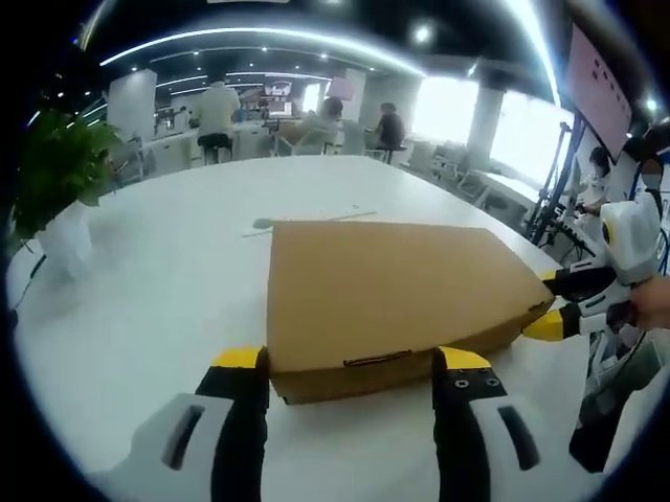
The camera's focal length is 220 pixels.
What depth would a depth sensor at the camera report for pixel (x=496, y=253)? approximately 0.208 metres
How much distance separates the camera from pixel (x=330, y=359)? approximately 0.109 metres
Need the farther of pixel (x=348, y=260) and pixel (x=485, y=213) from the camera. pixel (x=485, y=213)
